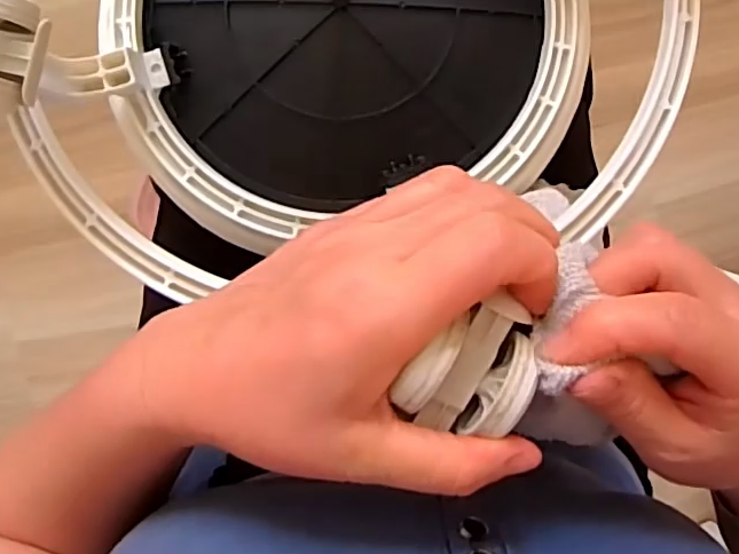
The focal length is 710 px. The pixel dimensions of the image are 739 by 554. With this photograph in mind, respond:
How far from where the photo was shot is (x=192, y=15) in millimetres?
327

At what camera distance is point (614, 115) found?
2.735 ft

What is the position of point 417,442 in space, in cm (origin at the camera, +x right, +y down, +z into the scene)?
(1.3, 4.7, 19.4)

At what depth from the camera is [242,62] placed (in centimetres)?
32.8

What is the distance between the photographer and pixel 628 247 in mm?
201

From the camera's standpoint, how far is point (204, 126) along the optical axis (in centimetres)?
33.4

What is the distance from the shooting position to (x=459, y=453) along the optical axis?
19.3 centimetres

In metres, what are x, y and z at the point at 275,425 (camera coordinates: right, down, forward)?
(-0.026, 0.042, 0.194)

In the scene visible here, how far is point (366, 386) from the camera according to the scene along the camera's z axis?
18.7 centimetres

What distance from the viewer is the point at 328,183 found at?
1.103 feet

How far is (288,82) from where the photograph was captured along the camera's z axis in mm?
328
